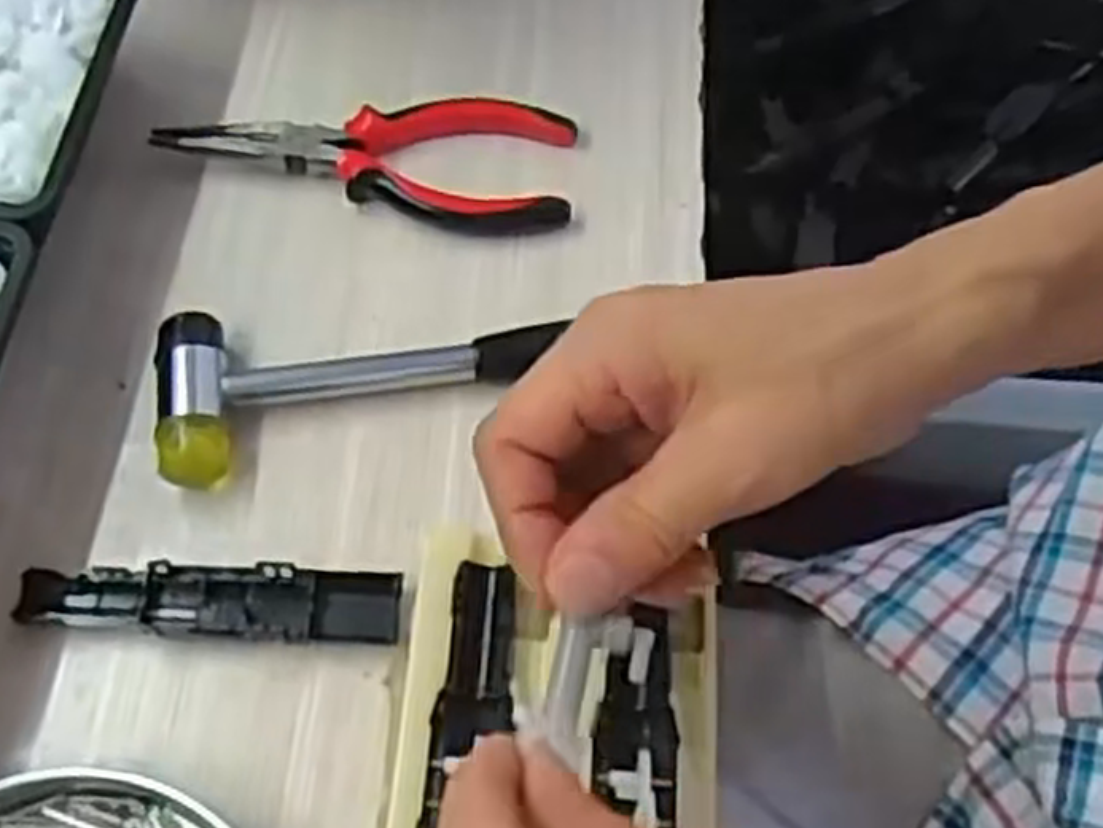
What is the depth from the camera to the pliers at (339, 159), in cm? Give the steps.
Opposite edges: (153, 145), (566, 199)
Actual span across the line of sight ~ 16.2 cm
Apparent span = sqrt((566 - 153)**2 + (199 - 145)**2) = 417 px
Focal length ~ 1240 px
Distance = focal length * actual span / apparent span = 1240 * 16.2 / 417 = 48.2 cm
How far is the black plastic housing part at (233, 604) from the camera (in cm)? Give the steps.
Opposite edges: (19, 596), (403, 606)
Actual span across the line of sight ~ 12.1 cm
Apparent span = sqrt((403 - 19)**2 + (606 - 596)**2) = 384 px
Distance = focal length * actual span / apparent span = 1240 * 12.1 / 384 = 39.1 cm
